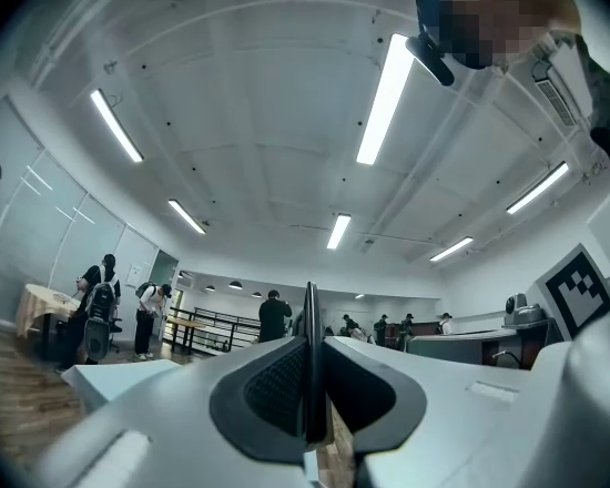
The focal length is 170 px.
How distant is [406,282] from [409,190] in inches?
121.71

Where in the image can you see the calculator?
[309,352]

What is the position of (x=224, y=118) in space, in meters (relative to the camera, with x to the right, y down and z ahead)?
(-1.215, -1.895, 2.075)

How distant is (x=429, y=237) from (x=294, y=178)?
3562 millimetres

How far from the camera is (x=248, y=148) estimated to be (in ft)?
8.35

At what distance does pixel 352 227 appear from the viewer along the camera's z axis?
4.17 m

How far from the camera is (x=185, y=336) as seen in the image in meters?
3.31

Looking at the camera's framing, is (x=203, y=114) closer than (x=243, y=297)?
Yes

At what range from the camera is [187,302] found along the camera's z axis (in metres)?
5.75

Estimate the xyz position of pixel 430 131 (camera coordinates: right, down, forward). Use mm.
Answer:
(1704, -1599, 1723)

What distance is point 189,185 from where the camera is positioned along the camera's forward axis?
3.23 m

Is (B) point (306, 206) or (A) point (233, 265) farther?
(A) point (233, 265)

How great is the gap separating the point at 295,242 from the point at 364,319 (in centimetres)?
368.7

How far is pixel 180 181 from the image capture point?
3.15 meters

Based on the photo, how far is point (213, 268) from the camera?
447.7 centimetres

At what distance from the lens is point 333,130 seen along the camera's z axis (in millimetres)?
2116

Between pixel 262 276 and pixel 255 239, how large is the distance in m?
1.16
